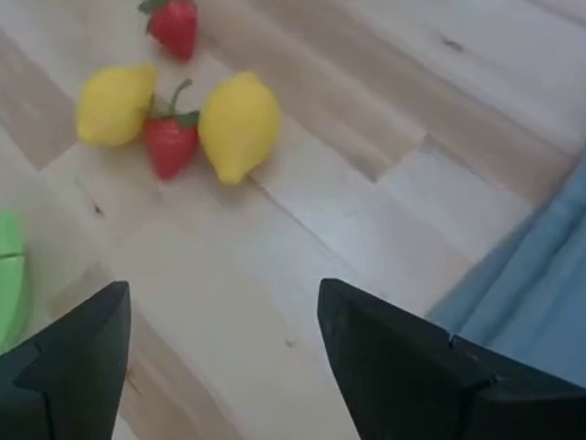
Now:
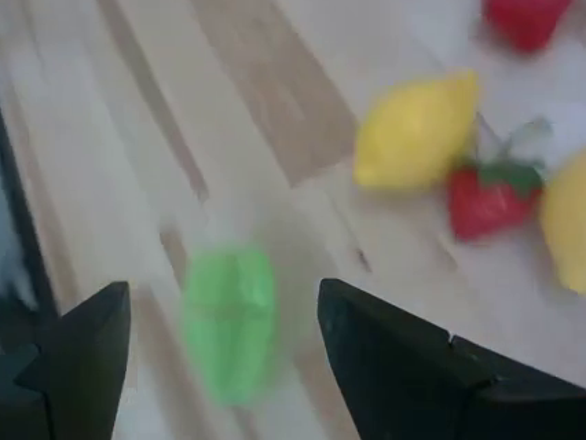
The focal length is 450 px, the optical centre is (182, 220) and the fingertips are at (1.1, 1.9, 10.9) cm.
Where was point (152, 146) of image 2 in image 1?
out of view
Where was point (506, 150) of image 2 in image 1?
[173, 106]
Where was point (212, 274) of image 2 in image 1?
out of view
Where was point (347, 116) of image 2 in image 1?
[70, 104]
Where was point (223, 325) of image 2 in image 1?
out of view
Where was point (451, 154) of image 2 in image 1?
[142, 112]
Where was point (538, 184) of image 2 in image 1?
[196, 120]
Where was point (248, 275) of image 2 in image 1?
out of view
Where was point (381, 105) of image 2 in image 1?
[88, 84]
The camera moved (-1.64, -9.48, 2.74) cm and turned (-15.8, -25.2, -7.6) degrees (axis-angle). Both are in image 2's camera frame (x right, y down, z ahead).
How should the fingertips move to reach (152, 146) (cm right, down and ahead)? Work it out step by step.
In image 1: out of view, so can't triangulate
Estimated depth ≈ 29.8 cm
Right of the camera = (x − centre x) × depth / focal length = (152 − 182) × 29.8 / 450 = -2.0 cm
Down from the camera = (y − centre y) × depth / focal length = (146 − 220) × 29.8 / 450 = -4.9 cm
From the fingertips = (right, down, depth) − fingertips = (-2.0, -4.9, 29.8) − (1.1, 1.9, 10.9) = (-3.1, -6.8, 18.9) cm
Between the fingers? no
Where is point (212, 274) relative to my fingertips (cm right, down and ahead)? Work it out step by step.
In image 1: out of view, so can't triangulate
Estimated depth ≈ 21.3 cm
Right of the camera = (x − centre x) × depth / focal length = (212 − 182) × 21.3 / 450 = 1.4 cm
Down from the camera = (y − centre y) × depth / focal length = (274 − 220) × 21.3 / 450 = 2.6 cm
From the fingertips = (right, down, depth) − fingertips = (1.4, 2.6, 21.3) − (1.1, 1.9, 10.9) = (0.3, 0.7, 10.4) cm
Between the fingers? no
